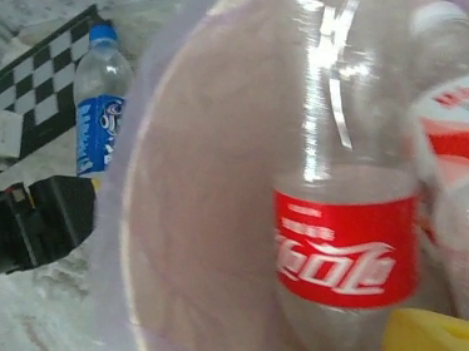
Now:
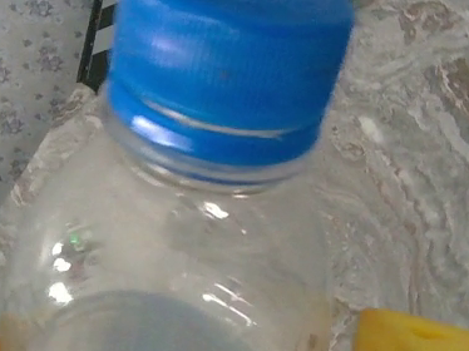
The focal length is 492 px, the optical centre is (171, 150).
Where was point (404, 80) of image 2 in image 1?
hidden
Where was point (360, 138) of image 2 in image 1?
hidden
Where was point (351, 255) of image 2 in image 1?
hidden
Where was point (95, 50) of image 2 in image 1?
out of view
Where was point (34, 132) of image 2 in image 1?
out of view
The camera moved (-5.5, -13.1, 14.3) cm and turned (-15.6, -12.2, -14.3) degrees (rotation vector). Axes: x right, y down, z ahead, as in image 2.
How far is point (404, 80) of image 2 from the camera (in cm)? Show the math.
Same point in image 1: hidden, so can't triangulate
Estimated depth ≈ 44.8 cm
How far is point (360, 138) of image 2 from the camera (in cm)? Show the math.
Same point in image 1: hidden, so can't triangulate
Estimated depth ≈ 45.1 cm
